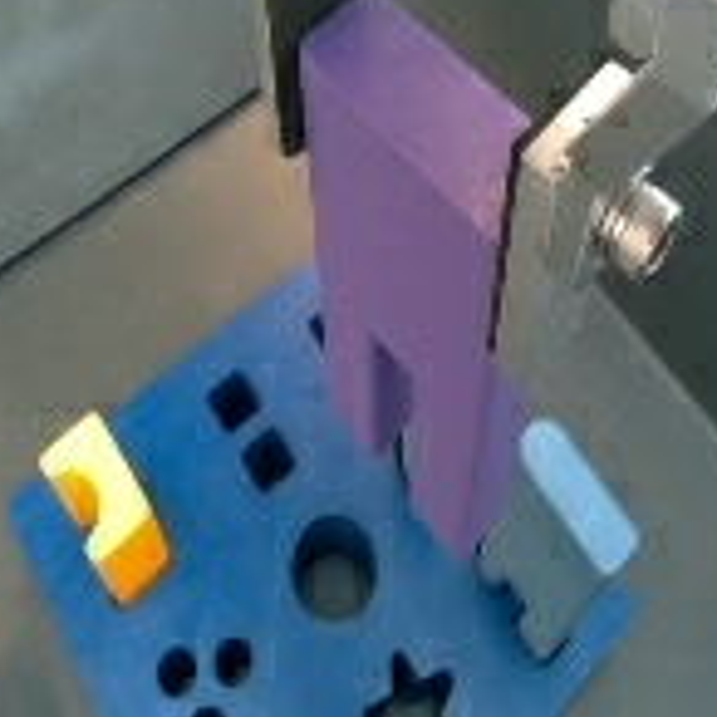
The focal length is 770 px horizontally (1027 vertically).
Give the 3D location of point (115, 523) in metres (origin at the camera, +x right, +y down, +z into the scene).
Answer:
(-0.105, 0.054, 0.335)

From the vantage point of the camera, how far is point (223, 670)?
1.243 feet

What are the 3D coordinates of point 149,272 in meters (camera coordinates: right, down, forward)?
(-0.135, -0.042, 0.501)

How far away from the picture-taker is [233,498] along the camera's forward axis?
0.394m

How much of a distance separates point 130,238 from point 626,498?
0.339 meters

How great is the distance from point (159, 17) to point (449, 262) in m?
0.445

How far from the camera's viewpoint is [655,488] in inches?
18.00

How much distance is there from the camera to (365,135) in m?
0.138

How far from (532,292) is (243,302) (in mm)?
390

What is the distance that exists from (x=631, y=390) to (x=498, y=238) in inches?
15.34

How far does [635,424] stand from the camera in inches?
18.58

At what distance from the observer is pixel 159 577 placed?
1.240ft

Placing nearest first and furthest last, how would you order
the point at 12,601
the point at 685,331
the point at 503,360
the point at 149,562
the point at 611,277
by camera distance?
the point at 503,360
the point at 149,562
the point at 12,601
the point at 685,331
the point at 611,277

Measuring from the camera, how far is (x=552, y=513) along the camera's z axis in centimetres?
29.5

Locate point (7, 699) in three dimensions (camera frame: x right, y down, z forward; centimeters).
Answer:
(-18.3, 13.4, 40.1)

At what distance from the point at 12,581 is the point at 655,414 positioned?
1.267 ft

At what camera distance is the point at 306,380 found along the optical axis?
1.380ft

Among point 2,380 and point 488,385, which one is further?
point 2,380

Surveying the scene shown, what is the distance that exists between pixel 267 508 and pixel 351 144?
0.267m

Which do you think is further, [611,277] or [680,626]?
[611,277]

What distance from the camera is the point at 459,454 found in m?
0.172

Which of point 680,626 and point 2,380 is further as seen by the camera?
point 2,380

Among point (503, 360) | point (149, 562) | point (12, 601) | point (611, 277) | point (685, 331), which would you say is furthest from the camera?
point (611, 277)
